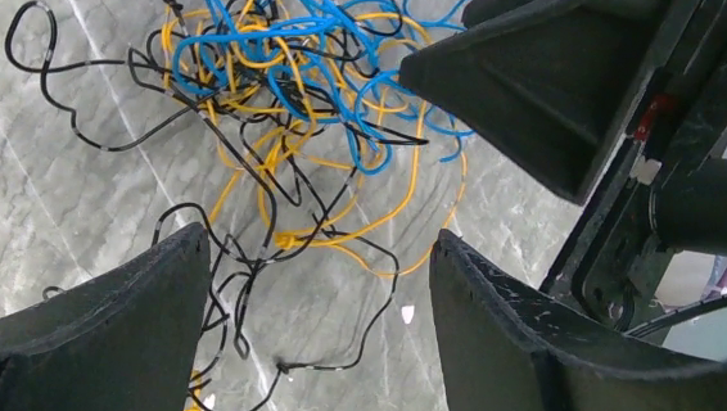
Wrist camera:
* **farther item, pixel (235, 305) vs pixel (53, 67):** pixel (235, 305)
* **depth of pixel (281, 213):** 24.5 centimetres
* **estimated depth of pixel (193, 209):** 22.3 centimetres
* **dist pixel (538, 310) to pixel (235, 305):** 16.9 centimetres
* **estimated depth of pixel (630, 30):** 14.9 centimetres
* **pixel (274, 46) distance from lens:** 21.7 centimetres
